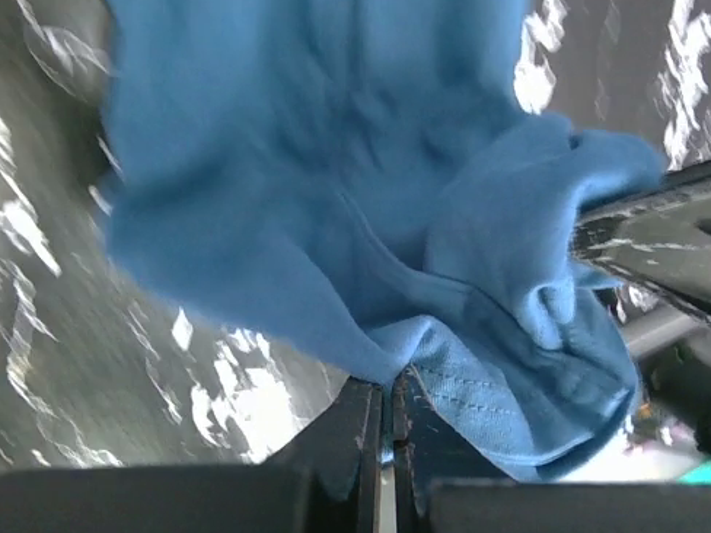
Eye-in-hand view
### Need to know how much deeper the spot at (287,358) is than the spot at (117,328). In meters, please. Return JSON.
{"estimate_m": 0.050}

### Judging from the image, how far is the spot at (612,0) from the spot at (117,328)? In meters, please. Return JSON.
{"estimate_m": 0.317}

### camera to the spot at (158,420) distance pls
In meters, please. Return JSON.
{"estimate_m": 0.298}

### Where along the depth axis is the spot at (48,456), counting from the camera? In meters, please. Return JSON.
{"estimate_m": 0.279}

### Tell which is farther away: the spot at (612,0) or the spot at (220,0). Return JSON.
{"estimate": "spot at (612,0)"}

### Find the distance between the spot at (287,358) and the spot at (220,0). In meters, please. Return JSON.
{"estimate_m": 0.180}

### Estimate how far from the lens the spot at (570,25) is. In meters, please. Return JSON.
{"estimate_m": 0.313}

